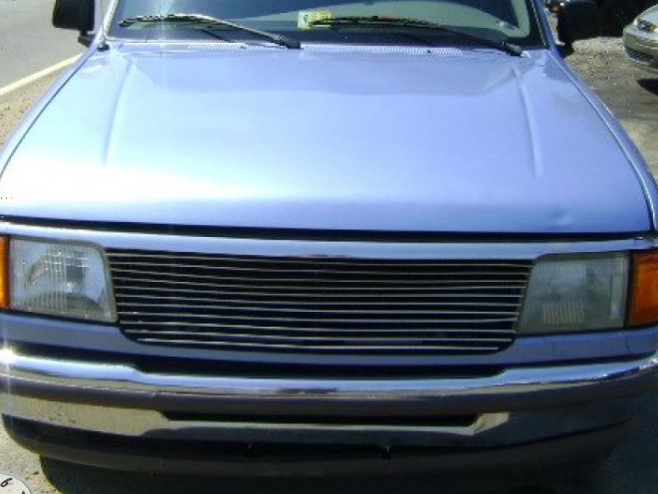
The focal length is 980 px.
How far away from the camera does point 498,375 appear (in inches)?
98.3

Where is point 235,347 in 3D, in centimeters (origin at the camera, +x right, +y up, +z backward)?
(-23, -25, -245)

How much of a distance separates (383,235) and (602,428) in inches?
31.3

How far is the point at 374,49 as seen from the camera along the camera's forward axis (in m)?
3.59

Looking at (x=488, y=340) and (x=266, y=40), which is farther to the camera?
(x=266, y=40)

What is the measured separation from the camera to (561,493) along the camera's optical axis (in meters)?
3.25

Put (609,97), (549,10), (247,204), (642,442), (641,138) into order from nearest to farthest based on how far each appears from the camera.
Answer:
(247,204), (642,442), (641,138), (609,97), (549,10)

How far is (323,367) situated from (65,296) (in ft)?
2.25

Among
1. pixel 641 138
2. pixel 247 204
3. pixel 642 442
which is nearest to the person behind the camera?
pixel 247 204

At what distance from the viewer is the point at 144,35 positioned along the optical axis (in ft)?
12.1

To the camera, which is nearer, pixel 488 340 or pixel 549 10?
pixel 488 340

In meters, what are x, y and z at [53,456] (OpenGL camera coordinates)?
(-0.73, -0.56, -2.60)

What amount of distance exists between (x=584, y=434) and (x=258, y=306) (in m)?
0.92

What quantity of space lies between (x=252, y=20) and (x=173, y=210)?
159cm

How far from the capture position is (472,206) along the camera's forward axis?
8.03 feet

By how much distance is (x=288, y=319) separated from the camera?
2.43m

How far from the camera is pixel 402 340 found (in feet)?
8.13

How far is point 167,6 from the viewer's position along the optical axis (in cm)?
383

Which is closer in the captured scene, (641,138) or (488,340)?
(488,340)

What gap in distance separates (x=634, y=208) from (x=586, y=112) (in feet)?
2.01

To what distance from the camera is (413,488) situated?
101 inches

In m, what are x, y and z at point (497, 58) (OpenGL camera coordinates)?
(0.61, 0.69, -3.59)

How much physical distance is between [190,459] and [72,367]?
0.38 m
